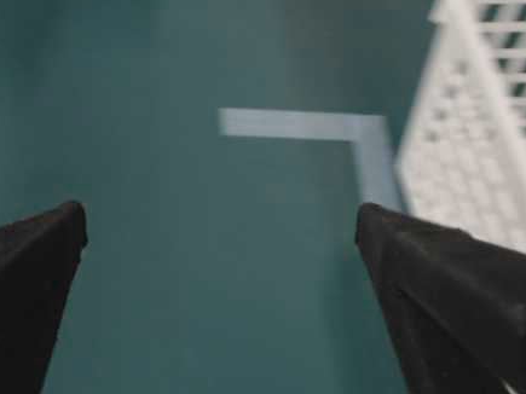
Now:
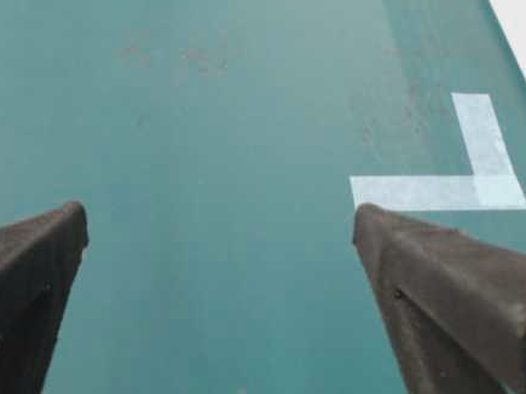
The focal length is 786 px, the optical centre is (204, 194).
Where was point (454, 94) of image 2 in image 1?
out of view
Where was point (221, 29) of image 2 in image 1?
out of view
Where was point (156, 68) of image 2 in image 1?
out of view
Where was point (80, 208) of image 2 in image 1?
on the gripper
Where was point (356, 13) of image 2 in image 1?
out of view
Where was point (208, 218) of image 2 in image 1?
out of view
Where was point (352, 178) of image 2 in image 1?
out of view
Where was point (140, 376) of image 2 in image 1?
out of view
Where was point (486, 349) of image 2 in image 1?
on the gripper
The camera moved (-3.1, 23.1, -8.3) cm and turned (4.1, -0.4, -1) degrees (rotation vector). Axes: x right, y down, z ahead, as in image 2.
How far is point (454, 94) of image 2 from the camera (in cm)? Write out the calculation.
Match in image 1: out of view, so can't triangulate
Estimated depth ≈ 36.2 cm
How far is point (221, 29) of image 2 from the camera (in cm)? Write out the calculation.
Match in image 1: out of view, so can't triangulate
Estimated depth ≈ 37.3 cm
